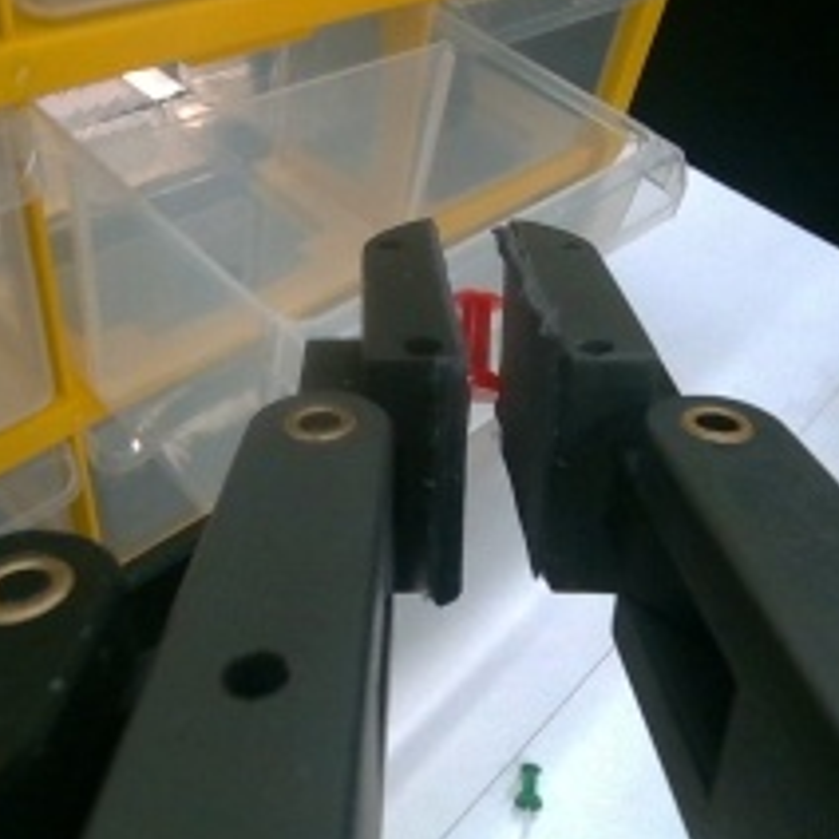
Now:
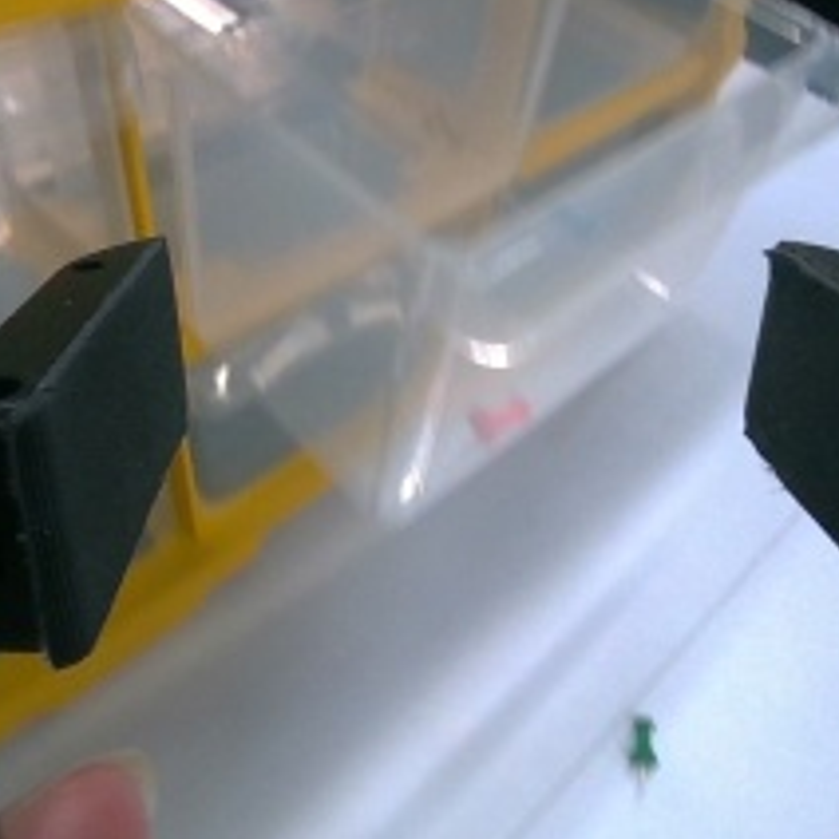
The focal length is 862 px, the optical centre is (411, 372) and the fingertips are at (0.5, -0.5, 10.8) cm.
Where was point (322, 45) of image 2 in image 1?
[240, 128]
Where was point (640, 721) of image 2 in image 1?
[528, 765]
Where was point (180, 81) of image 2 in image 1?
[77, 169]
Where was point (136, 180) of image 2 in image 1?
[41, 253]
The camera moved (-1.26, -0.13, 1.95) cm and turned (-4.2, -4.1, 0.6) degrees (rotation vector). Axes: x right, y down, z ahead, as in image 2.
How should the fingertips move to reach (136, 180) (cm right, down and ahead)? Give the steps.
Match in image 1: (41, 253)
Lens distortion: small
With the camera's turn undone = (41, 253) rotated by (4.2, 4.1, -0.6) degrees = (106, 196)
Disparity in x = 106 - 136 = -30 px
Pixels from centre = 106 - 411 = -305 px
Depth = (focal length · move right - pixels from centre · move ahead) / disparity = (862 · (-1.26) - (-305) · 1.95) / (-30) = (-1086.12 - (-594.75)) / (-30) = -491.37 / (-30) = 16.4 cm
Right of the camera = (x - centre x) · depth / focal length = (136 - 411) · 16.4 / 862 = -5.2 cm
Down from the camera = (y - centre y) · depth / focal length = (180 - 372) · 16.4 / 862 = -3.7 cm
From the fingertips = (right, down, depth) - fingertips = (-5.2, -3.7, 16.4) - (0.5, -0.5, 10.8) = (-5.7, -3.2, 5.6) cm
Between the fingers? no
